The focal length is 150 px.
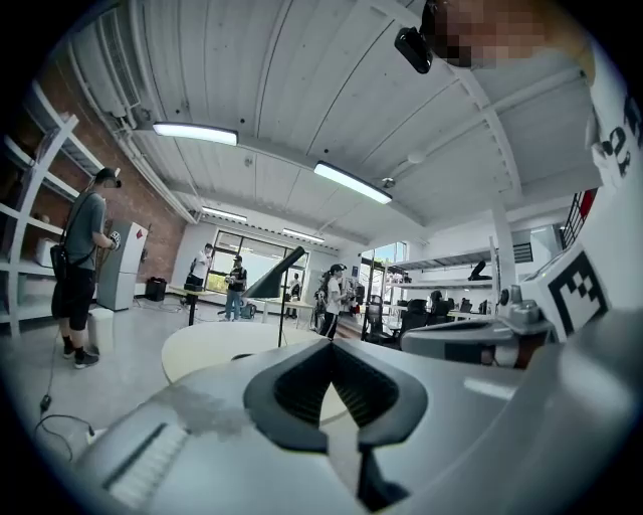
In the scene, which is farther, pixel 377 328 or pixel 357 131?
pixel 377 328

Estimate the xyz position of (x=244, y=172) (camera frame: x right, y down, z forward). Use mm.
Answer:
(-1410, -1546, 2284)

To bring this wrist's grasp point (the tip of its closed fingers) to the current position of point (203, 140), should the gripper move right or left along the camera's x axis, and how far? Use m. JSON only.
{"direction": "left", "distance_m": 1.782}

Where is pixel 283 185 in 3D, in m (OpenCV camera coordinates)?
(-0.746, -1.366, 2.573)

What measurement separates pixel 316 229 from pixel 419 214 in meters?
2.38

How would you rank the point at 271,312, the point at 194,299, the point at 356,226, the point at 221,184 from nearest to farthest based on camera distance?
the point at 194,299 → the point at 221,184 → the point at 356,226 → the point at 271,312

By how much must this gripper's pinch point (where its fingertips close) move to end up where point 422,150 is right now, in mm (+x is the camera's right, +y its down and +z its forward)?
(1035, -1220, 1130)

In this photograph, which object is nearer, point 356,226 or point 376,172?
point 376,172

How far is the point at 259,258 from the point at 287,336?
14.491 feet

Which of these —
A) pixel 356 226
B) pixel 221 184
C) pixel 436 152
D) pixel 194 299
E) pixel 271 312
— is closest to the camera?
pixel 436 152

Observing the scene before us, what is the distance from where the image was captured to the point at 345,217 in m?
3.40

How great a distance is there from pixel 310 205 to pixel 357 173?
4.391 ft

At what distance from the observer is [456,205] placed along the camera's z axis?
6.869ft

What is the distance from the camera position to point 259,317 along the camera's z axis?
156.69 inches

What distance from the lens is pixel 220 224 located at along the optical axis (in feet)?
14.35

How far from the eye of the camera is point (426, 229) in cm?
278.5

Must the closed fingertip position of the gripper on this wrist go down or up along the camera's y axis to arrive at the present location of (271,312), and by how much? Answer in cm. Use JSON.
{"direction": "down", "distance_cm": 170.7}

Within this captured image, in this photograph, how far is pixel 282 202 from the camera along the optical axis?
10.356 feet

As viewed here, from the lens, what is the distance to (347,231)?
13.565ft

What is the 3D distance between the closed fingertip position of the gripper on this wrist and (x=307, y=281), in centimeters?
500.1

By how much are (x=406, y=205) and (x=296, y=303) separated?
117.21 inches

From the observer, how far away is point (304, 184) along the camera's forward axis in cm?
248.3

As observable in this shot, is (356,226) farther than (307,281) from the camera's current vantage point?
No

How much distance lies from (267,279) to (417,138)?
201.7 cm

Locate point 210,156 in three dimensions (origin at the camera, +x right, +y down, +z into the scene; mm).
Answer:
(-1875, -1705, 1859)

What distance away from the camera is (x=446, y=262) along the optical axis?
2.12 m

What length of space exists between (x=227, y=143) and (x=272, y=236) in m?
3.78
